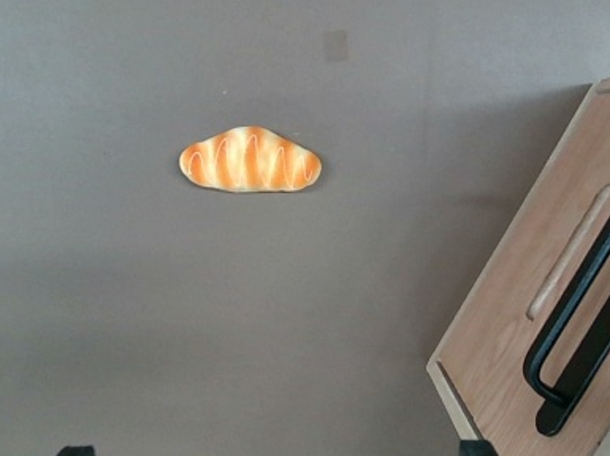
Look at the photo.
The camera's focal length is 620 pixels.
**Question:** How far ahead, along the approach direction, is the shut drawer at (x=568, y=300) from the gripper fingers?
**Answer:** Approx. 9.0 inches.

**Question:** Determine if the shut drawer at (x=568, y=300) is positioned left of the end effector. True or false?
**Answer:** False.

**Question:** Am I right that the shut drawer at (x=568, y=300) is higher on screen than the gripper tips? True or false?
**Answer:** True.

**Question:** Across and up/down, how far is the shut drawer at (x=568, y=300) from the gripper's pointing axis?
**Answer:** Right 6.8 inches / down 1.3 inches.

